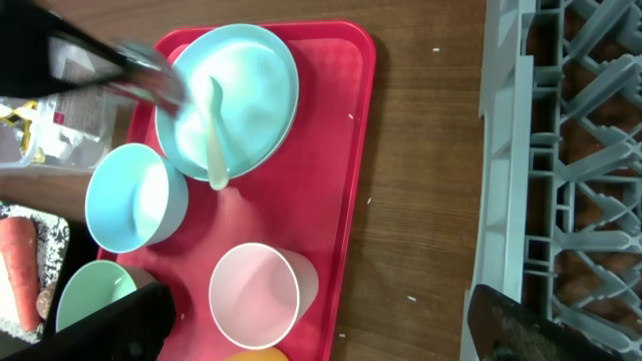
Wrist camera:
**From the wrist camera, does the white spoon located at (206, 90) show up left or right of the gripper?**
Left.

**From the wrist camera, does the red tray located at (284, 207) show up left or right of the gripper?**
Left.

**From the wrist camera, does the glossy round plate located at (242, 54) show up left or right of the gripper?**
Left.

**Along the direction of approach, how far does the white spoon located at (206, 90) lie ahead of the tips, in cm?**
About 32.3 cm.

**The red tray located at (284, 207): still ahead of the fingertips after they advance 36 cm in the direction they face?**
Nope.

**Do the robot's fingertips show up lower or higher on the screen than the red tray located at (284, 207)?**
Lower.

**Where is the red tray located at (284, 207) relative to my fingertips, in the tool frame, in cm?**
Left: 3.6 cm / down: 9.5 cm / forward: 22.4 cm.

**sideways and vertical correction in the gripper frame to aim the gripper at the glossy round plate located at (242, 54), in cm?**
Left: 9.2 cm / up: 4.6 cm.

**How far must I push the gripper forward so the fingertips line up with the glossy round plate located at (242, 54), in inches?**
About 13.4 in.

